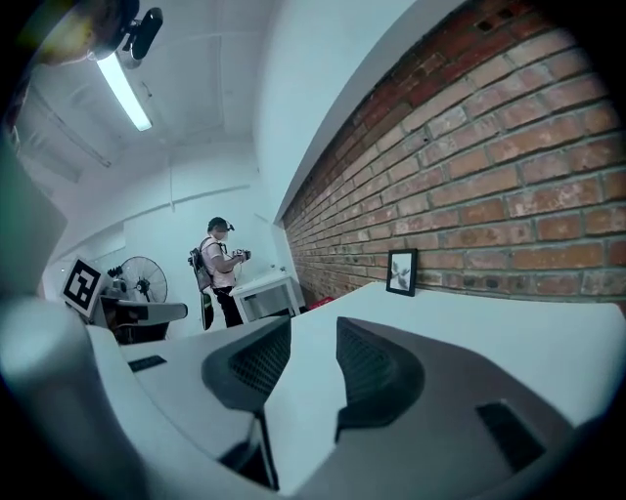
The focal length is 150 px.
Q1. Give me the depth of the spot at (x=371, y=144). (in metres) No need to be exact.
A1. The depth is 0.46 m.

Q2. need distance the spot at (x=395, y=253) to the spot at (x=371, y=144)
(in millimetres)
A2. The distance is about 412 mm.

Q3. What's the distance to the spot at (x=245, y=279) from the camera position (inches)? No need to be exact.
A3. Depth: 72 in.

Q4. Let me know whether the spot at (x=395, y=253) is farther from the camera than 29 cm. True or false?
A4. True.

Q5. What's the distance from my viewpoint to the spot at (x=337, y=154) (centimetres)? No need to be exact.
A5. 65 cm, roughly.

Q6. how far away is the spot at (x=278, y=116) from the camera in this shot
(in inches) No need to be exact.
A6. Estimated at 33 in.

